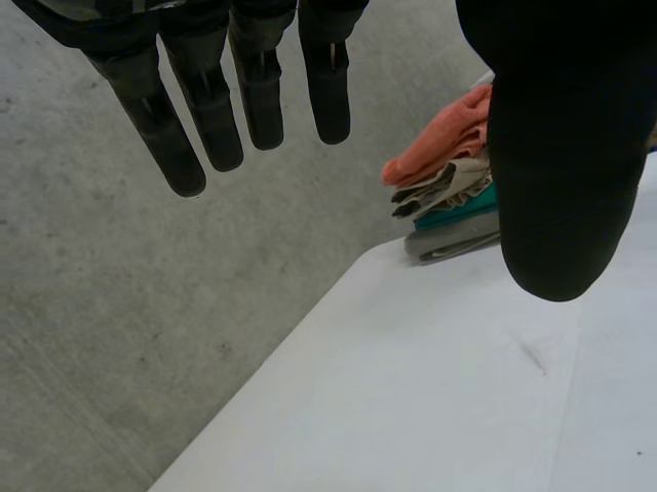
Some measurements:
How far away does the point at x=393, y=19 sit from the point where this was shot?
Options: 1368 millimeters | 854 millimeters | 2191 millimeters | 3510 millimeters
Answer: 1368 millimeters
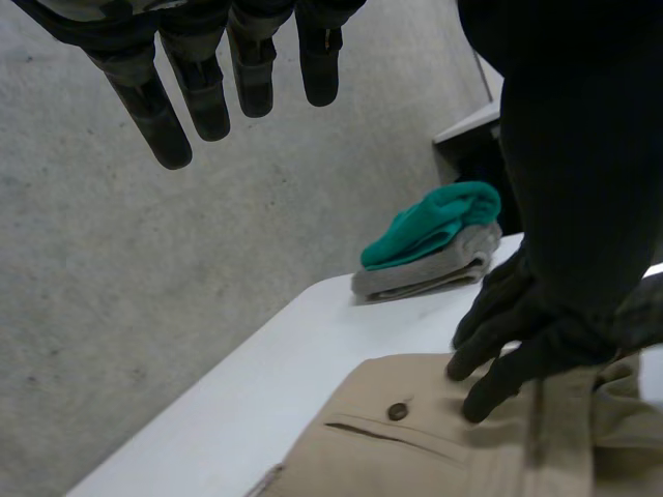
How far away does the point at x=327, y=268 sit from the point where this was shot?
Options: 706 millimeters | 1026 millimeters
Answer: 1026 millimeters
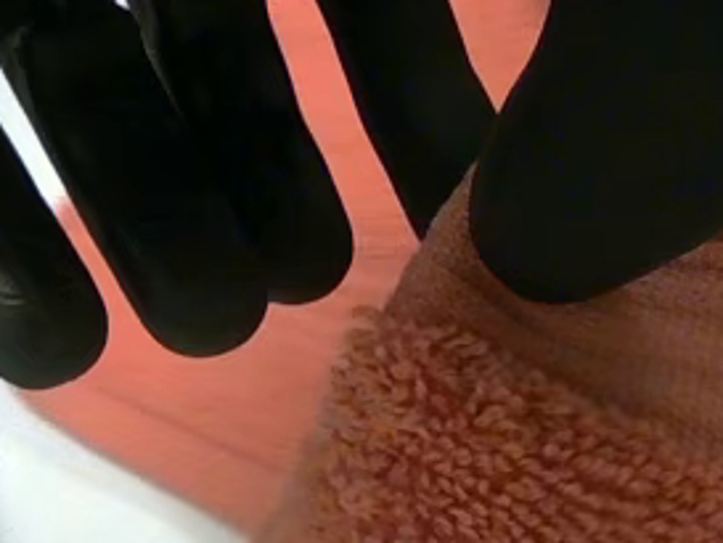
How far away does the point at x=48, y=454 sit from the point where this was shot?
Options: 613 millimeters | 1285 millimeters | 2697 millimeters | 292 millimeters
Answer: 292 millimeters
